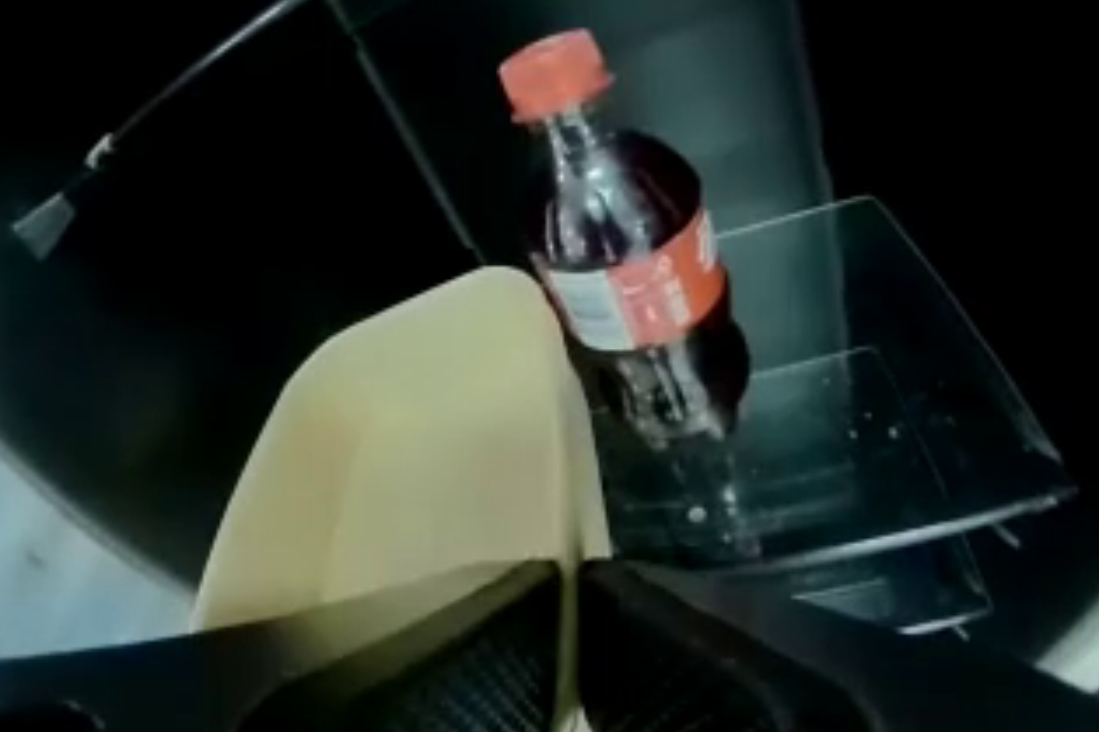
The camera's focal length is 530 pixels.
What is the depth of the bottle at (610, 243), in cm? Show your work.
Real size ≈ 5.6 cm
Endpoints: (537, 265), (705, 216)
Size in the image = √((705 - 537)² + (265 - 216)²) = 175 px
Distance = focal length × real size / size in the image = 530 × 5.6 / 175 = 17.0 cm
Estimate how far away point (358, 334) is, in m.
0.196
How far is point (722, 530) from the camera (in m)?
0.199
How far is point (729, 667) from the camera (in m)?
0.067
